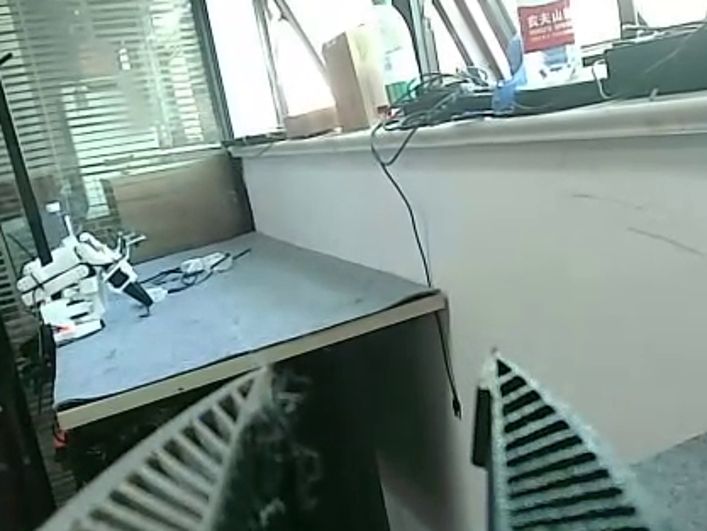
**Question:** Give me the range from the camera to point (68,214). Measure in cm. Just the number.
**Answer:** 201.2

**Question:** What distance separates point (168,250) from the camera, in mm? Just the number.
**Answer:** 2059

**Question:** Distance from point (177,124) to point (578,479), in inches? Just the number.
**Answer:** 81.9

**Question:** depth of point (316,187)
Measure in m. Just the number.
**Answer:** 1.543

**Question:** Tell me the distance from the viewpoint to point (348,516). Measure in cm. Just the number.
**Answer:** 127.2

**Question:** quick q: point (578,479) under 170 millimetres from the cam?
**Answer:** Yes.

